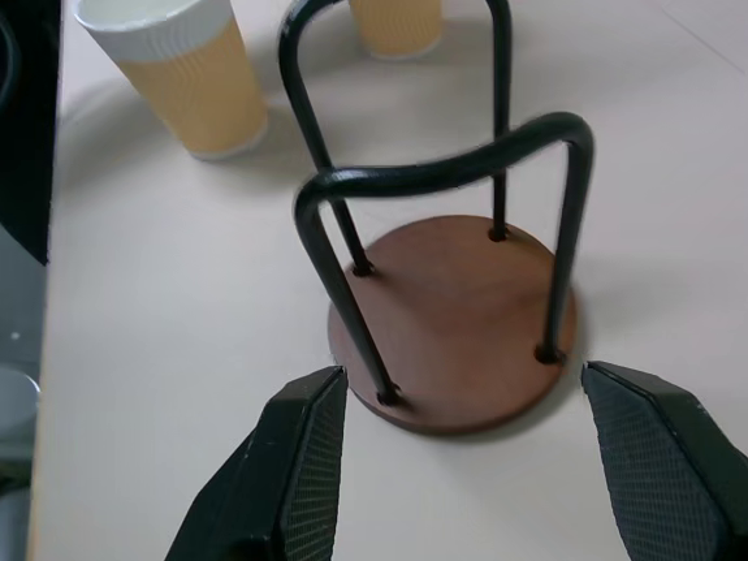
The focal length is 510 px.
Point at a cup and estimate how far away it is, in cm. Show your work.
Pixel: (397, 29)
Opposite edges: (359, 29), (441, 29)
Span in pixels = 441 - 359 = 82 px
Real span ≈ 5.2 cm
Distance from the camera = focal length * real span / span in pixels = 510 * 5.2 / 82 = 32.3 cm
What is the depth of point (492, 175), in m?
0.098
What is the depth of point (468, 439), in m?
0.192
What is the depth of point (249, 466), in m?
0.067
